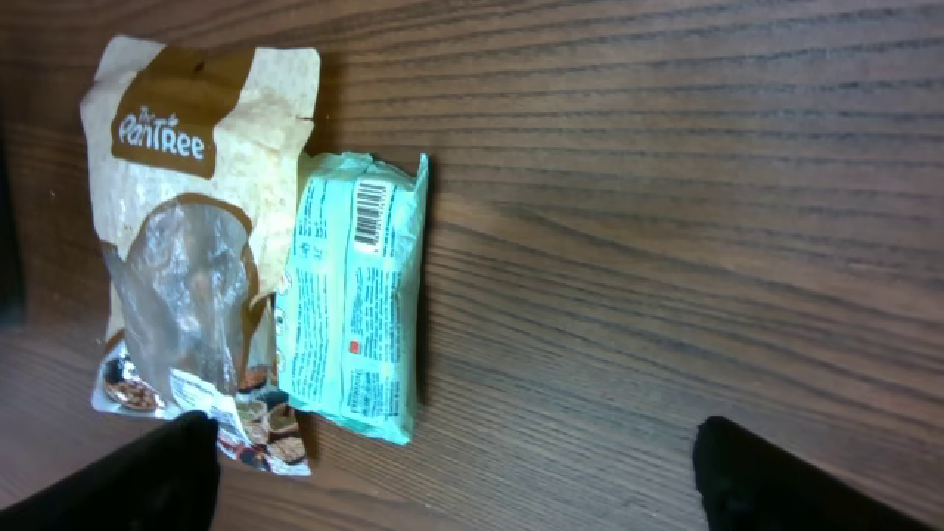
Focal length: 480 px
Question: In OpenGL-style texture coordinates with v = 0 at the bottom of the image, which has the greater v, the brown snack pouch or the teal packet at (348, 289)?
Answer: the brown snack pouch

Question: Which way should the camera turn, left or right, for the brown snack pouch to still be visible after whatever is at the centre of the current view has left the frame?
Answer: left

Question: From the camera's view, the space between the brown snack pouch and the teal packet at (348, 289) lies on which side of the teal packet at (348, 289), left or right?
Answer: left

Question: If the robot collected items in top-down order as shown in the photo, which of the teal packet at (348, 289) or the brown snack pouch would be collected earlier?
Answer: the brown snack pouch

